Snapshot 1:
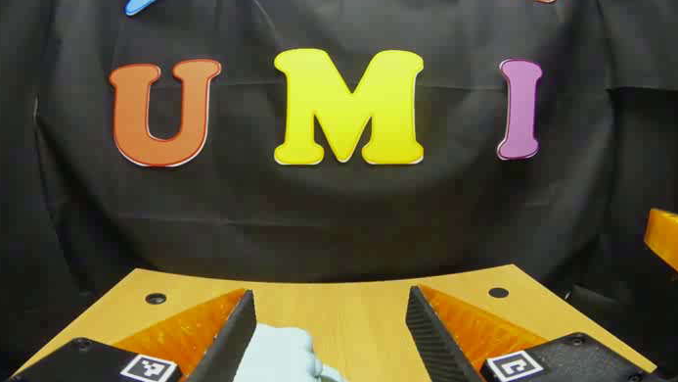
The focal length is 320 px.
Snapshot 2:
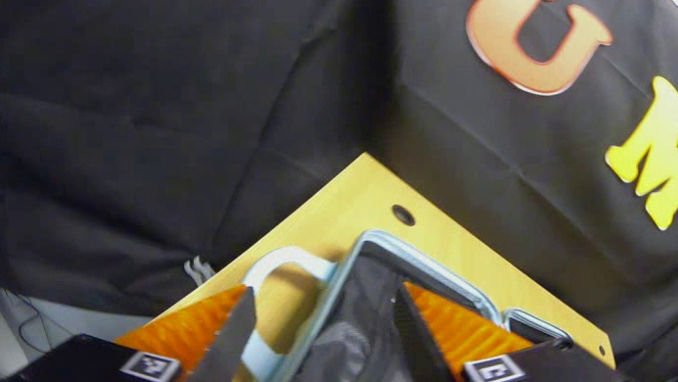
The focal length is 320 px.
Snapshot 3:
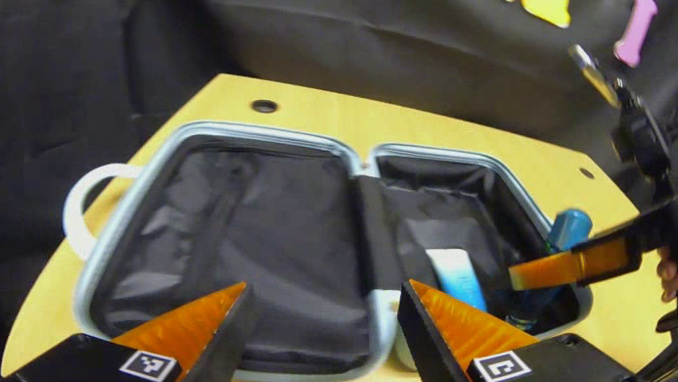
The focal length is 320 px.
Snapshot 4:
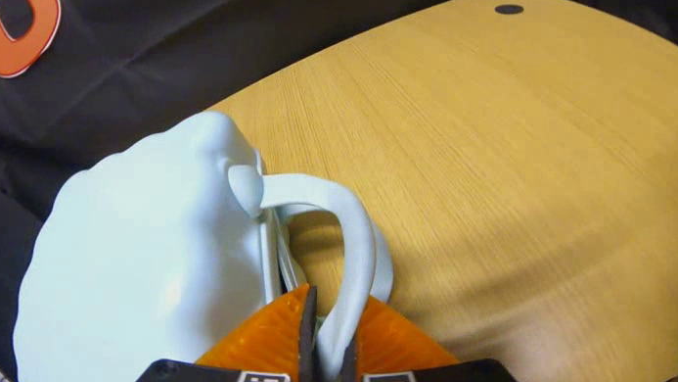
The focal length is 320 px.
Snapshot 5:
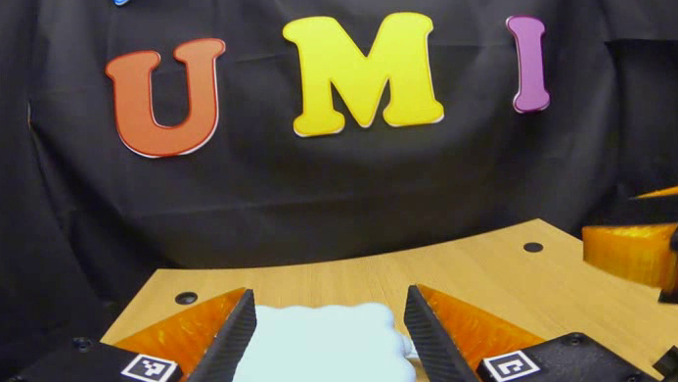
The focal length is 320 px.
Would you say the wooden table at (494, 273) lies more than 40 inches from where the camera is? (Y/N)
N
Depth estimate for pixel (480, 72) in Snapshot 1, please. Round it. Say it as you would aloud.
twenty-six inches
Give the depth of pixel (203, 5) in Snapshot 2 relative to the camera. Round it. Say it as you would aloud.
sixteen inches
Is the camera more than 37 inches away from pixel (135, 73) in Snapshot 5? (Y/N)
N
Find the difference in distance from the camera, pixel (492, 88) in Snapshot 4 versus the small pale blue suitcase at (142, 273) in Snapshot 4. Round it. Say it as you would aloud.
seven inches
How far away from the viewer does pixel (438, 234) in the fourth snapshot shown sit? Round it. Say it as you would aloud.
nine inches
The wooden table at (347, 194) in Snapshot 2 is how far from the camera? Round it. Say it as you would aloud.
eighteen inches
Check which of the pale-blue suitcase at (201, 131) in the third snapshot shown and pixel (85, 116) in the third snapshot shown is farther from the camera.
pixel (85, 116) in the third snapshot shown
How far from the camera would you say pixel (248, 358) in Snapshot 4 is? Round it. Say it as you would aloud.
three inches
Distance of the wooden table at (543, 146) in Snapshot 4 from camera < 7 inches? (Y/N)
N
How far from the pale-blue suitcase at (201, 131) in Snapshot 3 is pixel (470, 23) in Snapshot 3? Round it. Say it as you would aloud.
twenty-three inches
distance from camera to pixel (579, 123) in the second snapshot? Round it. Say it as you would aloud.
nineteen inches
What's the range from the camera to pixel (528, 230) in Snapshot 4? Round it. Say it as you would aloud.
eight inches
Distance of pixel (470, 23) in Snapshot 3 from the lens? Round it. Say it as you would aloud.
twenty-one inches
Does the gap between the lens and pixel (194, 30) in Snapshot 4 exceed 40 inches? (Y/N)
N
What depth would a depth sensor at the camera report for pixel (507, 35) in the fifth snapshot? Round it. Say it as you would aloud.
twenty-six inches
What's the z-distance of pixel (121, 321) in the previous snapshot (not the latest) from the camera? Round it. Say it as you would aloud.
five inches
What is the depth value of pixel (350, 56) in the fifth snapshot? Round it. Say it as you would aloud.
twenty-five inches
